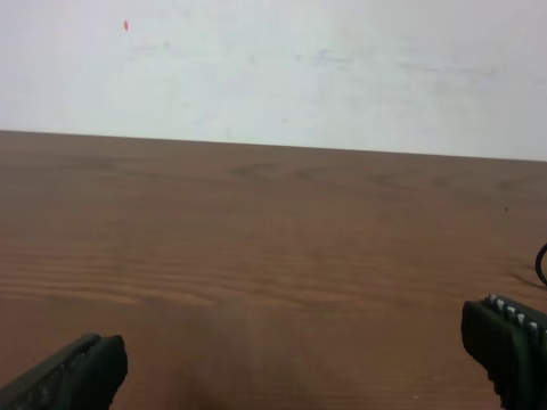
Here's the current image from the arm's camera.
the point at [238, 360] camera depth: 27 centimeters
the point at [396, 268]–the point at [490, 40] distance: 38 centimeters
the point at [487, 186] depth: 59 centimeters
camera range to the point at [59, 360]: 8 centimeters
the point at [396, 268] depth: 39 centimeters
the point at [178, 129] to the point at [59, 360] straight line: 55 centimeters
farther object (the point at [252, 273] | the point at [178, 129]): the point at [178, 129]
